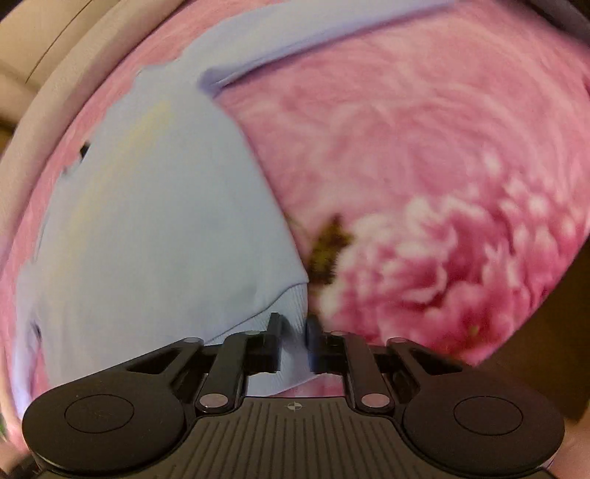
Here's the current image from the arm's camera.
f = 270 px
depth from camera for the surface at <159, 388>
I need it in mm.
55 mm
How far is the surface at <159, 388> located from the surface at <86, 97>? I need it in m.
0.814 m
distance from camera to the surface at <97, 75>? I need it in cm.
46.3 cm
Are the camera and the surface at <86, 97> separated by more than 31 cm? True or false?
true
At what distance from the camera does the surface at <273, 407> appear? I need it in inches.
2.1 in
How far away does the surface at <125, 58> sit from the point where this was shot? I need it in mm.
474 mm
